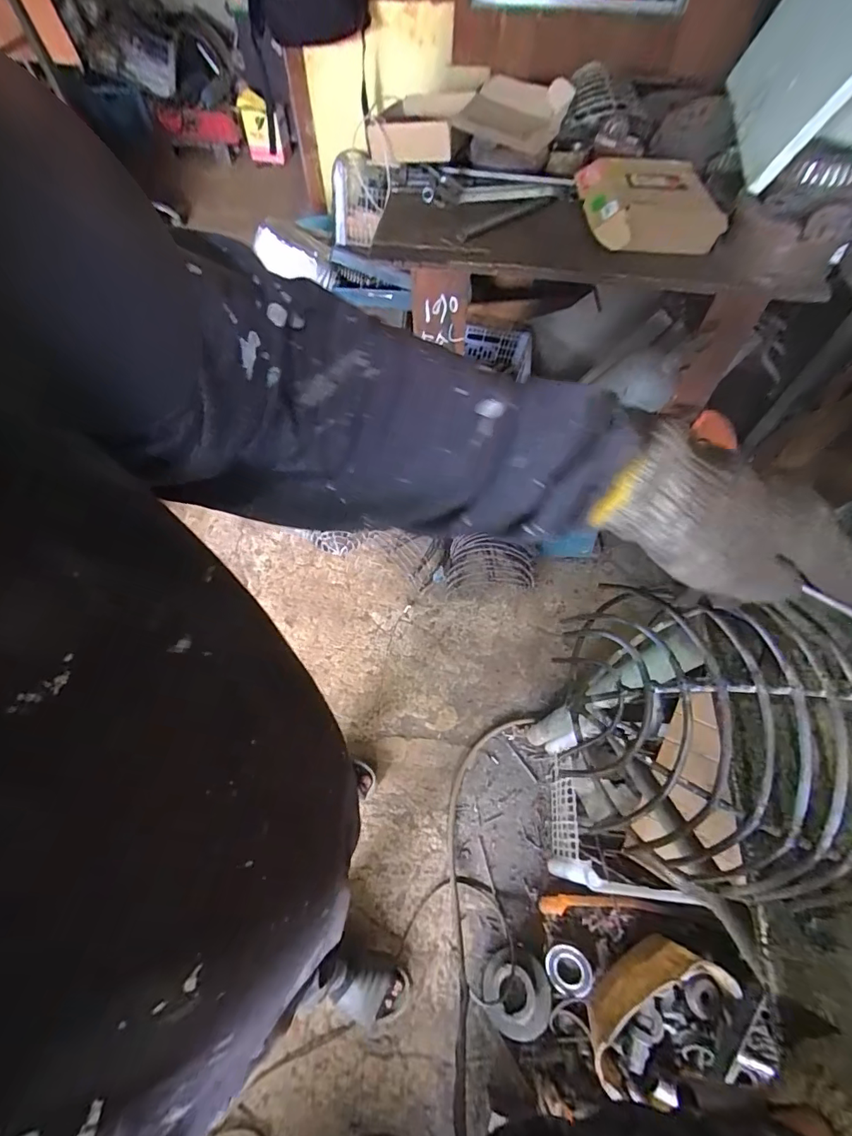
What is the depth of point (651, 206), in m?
0.976
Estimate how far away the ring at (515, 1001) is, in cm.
93.1
